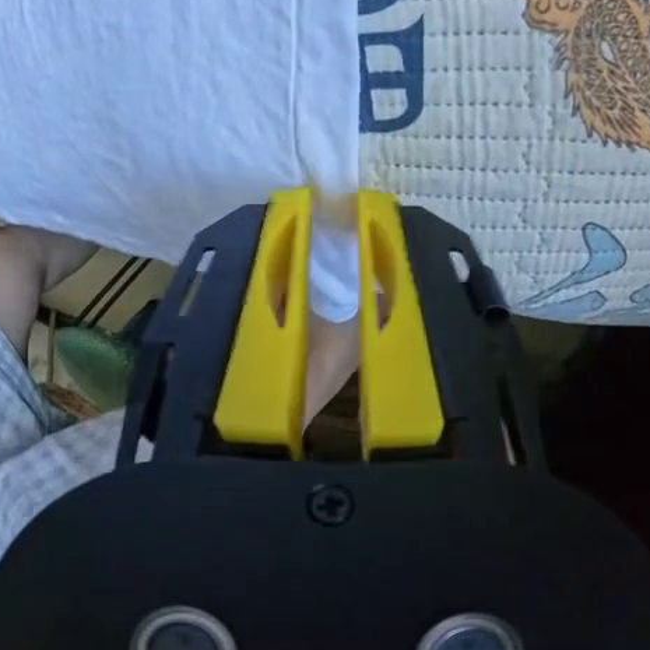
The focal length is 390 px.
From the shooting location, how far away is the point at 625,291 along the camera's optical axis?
163 millimetres

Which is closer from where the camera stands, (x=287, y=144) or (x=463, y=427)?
(x=463, y=427)

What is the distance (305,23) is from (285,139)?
0.163 feet

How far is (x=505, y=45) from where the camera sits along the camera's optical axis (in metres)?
0.100

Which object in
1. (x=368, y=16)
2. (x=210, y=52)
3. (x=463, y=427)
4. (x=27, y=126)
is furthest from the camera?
(x=27, y=126)

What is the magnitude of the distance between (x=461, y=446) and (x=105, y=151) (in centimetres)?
23.4

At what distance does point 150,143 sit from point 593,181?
210 millimetres

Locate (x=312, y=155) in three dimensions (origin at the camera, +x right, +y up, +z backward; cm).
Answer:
(-0.5, 6.9, -15.1)

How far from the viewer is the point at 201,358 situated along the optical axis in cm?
7.6

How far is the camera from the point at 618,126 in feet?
0.342

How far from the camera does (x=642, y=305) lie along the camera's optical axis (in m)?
0.170

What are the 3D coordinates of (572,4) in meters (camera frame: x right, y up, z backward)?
(0.084, 0.098, -0.082)

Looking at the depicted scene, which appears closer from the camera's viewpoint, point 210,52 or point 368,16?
point 368,16

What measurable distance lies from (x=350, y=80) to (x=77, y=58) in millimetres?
157

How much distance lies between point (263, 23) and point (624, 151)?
0.485 ft

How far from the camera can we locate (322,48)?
0.117 m

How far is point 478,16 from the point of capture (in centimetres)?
9.6

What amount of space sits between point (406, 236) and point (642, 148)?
105 mm

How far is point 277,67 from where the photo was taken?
0.421 ft

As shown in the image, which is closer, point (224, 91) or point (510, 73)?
point (510, 73)

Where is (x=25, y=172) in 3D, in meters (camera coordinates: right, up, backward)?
(-0.243, 0.104, -0.245)

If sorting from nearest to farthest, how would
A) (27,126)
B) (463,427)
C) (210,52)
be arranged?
(463,427), (210,52), (27,126)

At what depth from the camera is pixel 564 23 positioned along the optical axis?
0.088 m
